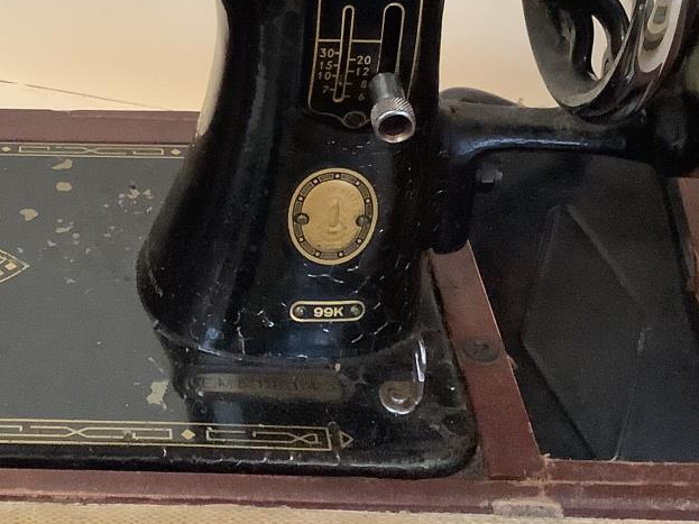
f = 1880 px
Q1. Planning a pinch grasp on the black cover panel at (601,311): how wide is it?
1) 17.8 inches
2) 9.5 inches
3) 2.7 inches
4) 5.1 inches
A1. 3)

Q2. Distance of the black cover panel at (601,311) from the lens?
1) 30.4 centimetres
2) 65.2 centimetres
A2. 2)

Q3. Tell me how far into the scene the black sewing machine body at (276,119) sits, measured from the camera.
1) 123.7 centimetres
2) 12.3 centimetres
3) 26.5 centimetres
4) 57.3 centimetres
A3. 4)

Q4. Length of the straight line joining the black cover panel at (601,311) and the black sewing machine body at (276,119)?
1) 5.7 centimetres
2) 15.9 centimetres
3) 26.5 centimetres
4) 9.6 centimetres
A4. 2)

